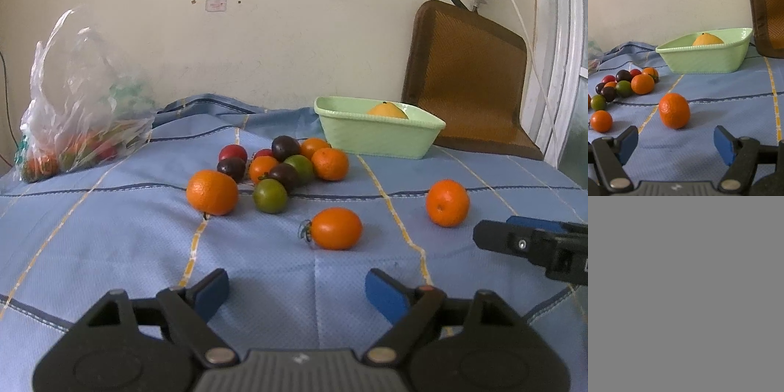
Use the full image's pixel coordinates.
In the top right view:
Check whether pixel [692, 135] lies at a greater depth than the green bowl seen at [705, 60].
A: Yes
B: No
B

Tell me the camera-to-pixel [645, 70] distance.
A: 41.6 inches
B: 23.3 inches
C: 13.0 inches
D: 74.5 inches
C

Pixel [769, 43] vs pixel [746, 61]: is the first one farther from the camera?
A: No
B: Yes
B

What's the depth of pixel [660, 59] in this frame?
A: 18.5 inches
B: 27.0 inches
A

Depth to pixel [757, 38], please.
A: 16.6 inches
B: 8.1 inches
A

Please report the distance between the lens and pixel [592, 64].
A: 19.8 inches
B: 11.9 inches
A

